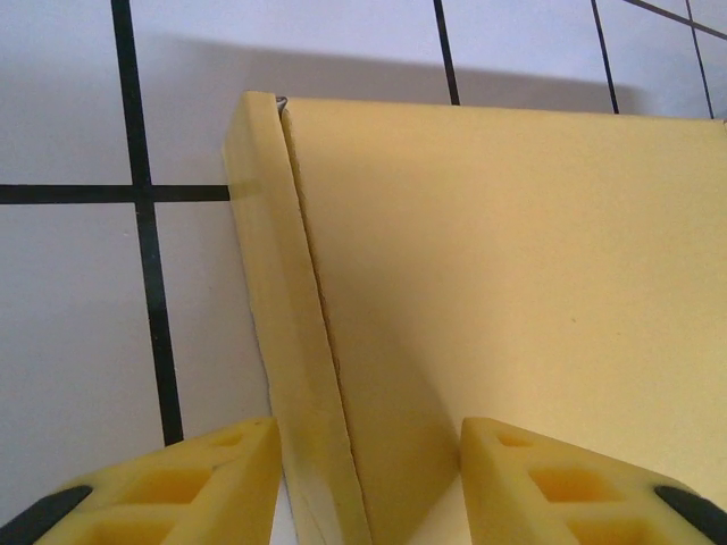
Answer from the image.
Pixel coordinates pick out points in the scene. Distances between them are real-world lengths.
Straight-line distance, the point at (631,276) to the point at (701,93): 19.2 centimeters.
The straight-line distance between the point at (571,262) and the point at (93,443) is 12.2 centimeters.
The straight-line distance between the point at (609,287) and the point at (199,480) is 11.7 centimeters.
